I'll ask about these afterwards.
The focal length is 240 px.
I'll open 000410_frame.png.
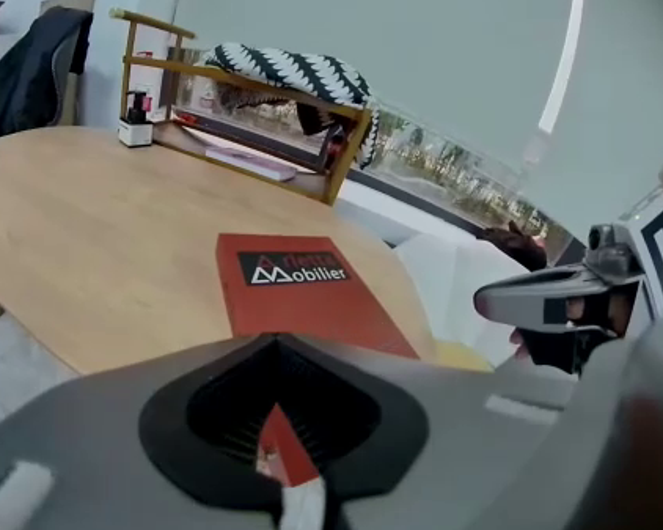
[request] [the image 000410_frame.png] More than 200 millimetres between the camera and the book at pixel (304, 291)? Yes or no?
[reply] Yes.
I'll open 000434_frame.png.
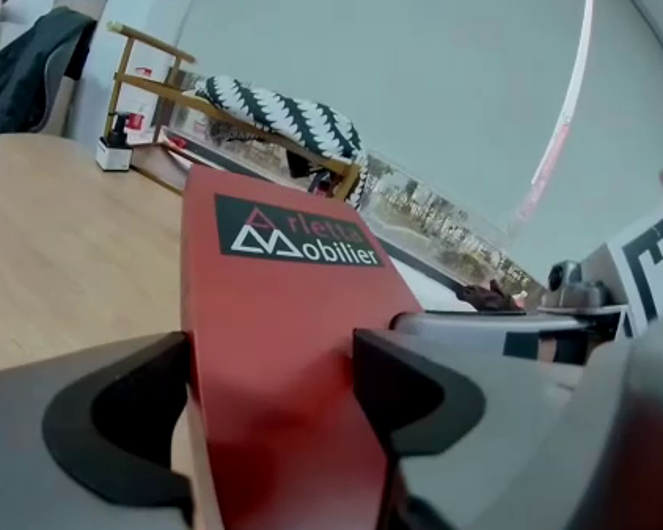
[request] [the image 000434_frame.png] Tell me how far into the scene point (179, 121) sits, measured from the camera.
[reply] 889 millimetres.
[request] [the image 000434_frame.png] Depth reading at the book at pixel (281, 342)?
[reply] 94 millimetres.
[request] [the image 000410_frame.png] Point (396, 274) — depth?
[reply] 433 millimetres.
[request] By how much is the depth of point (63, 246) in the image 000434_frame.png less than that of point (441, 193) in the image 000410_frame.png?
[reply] 976 millimetres.
